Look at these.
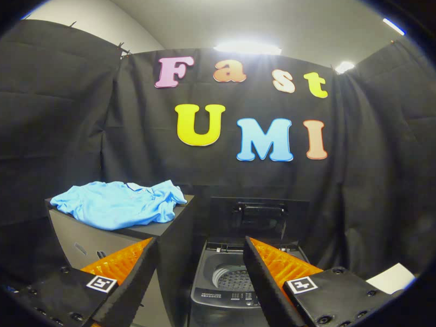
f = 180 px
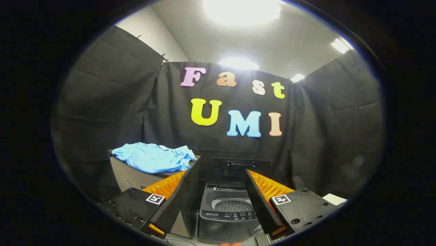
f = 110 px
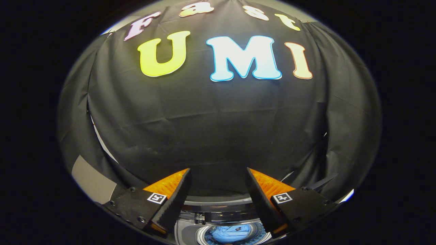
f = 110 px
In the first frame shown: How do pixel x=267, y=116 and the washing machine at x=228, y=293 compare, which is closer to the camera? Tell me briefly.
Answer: Looks like the washing machine at x=228, y=293.
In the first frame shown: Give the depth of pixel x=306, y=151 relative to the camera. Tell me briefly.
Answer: Looks like 1067 millimetres.
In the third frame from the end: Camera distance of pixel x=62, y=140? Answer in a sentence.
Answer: The depth is 699 millimetres.
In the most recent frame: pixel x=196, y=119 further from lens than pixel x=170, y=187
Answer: Yes.
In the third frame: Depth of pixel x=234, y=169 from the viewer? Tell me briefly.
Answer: Roughly 748 millimetres from the viewpoint.
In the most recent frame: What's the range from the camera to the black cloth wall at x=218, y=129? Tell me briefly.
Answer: About 609 millimetres from the camera.
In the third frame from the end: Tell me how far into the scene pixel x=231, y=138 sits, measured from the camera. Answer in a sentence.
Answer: That's 1115 millimetres.
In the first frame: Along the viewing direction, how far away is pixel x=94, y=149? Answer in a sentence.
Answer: I'd say 886 millimetres.
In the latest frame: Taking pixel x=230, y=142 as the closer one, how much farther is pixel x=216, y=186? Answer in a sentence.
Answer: Depth difference is 179 millimetres.
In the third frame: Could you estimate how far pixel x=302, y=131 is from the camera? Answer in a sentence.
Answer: I'd estimate 645 millimetres.
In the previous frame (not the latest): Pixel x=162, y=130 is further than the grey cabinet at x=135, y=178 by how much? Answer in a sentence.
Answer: It's 726 millimetres deeper.
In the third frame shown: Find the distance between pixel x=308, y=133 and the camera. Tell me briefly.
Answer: 657 millimetres or so.
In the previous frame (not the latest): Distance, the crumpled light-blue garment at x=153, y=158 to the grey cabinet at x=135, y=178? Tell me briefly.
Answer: Roughly 127 millimetres.
